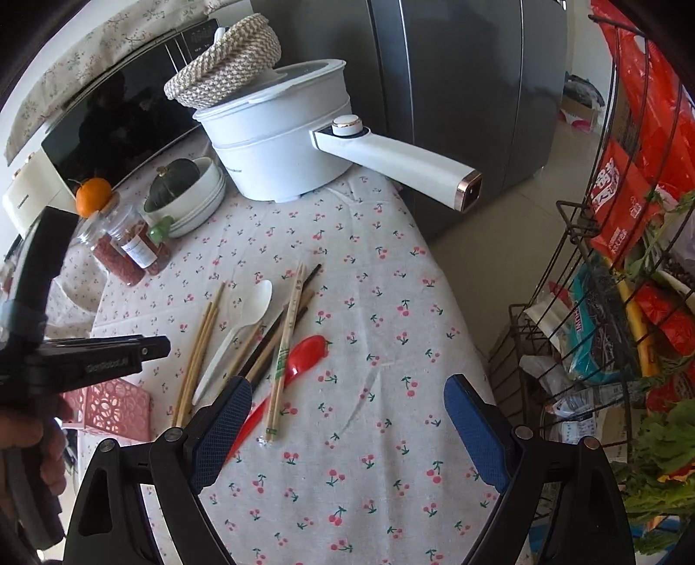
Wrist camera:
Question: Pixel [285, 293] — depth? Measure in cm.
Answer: Around 29.4 centimeters.

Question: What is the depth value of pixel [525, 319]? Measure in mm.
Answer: Around 313 millimeters.

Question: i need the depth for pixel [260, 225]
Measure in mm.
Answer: Around 364 millimeters.

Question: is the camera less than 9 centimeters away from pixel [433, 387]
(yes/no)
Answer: No.

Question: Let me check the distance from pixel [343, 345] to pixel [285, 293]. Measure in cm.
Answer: Around 9.4 centimeters.

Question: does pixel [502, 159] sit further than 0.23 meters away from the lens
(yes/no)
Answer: Yes.

